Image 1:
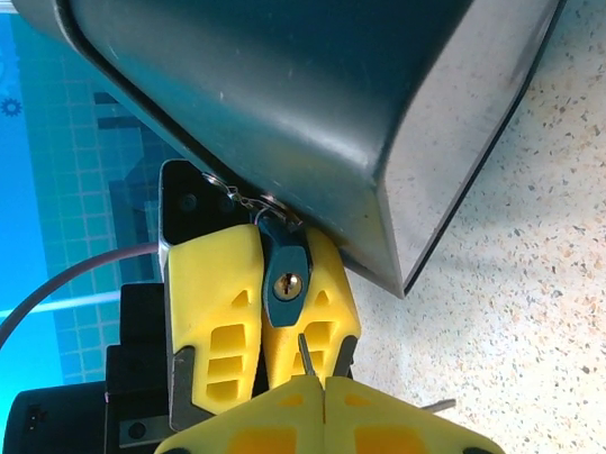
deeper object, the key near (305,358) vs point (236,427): the key near (305,358)
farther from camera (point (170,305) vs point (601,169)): point (601,169)
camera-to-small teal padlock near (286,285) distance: 12.3 cm
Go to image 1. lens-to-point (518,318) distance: 23.8 cm
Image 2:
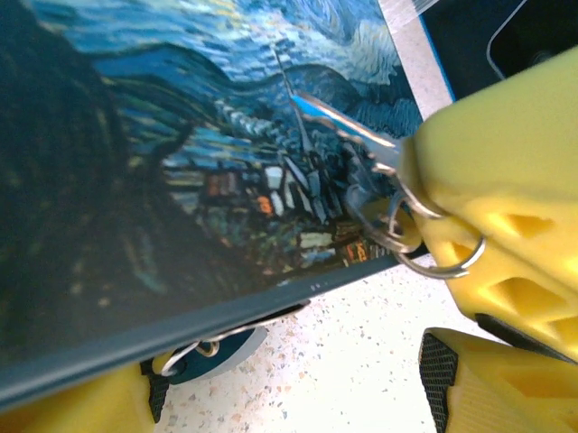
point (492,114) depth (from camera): 4.9 cm
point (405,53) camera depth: 42.2 cm
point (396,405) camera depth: 18.1 cm
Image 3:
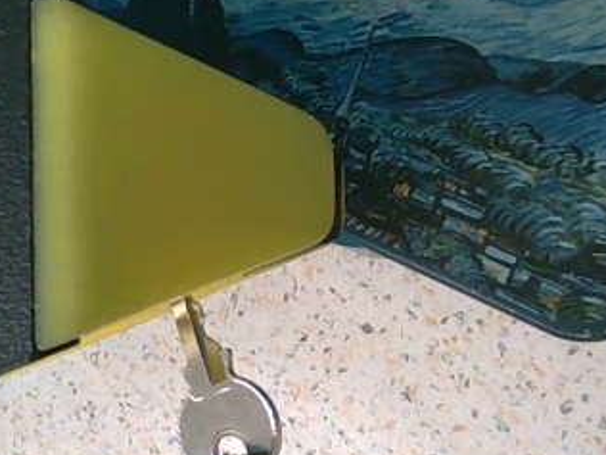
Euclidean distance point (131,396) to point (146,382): 0.9 cm
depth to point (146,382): 28.2 cm
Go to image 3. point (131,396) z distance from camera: 28.5 cm
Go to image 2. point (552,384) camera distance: 6.6 cm
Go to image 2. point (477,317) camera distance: 6.9 cm
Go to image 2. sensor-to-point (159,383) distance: 8.7 cm
